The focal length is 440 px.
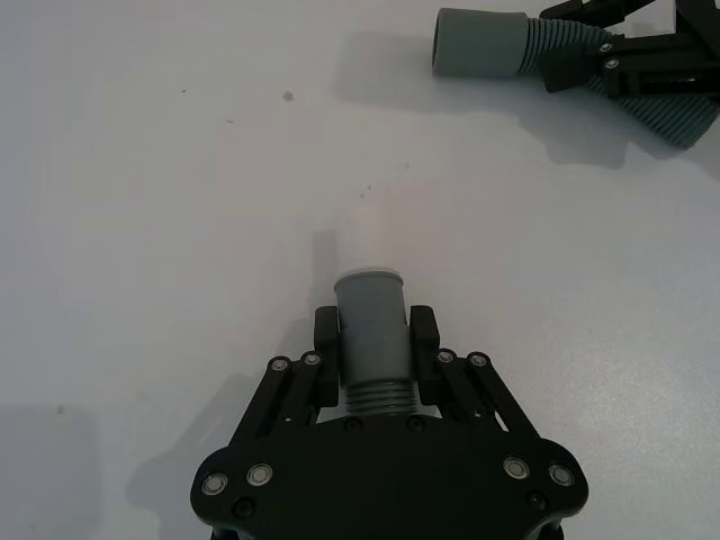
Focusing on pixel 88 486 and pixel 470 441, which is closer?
pixel 470 441

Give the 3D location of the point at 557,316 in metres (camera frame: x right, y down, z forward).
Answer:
(0.088, 0.020, 0.196)

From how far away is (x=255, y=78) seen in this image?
0.730 ft

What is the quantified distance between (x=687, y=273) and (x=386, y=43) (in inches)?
7.80

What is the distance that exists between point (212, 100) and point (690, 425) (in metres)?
0.258

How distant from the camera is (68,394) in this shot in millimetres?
152

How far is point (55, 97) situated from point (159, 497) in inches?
6.99

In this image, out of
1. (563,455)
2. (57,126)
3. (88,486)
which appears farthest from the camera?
(57,126)

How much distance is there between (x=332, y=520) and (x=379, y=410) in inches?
2.25

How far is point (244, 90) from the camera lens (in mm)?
218

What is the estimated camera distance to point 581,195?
225mm

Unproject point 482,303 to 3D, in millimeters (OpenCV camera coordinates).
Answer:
(54, 14, 193)

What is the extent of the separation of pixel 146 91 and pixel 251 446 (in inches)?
7.08

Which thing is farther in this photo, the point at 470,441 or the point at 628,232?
the point at 628,232

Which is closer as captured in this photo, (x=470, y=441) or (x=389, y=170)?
(x=470, y=441)

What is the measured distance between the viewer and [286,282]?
18.2 centimetres

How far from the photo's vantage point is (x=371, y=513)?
0.288 ft

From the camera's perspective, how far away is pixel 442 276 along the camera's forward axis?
0.195m

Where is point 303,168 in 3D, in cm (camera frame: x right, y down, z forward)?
(-2.6, -4.8, 20.6)

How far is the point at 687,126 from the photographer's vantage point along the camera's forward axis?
223 mm

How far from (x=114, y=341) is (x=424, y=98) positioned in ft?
0.618

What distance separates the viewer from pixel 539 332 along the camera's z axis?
0.628 ft

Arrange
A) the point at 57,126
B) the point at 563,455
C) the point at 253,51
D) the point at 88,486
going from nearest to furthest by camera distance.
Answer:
the point at 563,455
the point at 88,486
the point at 57,126
the point at 253,51
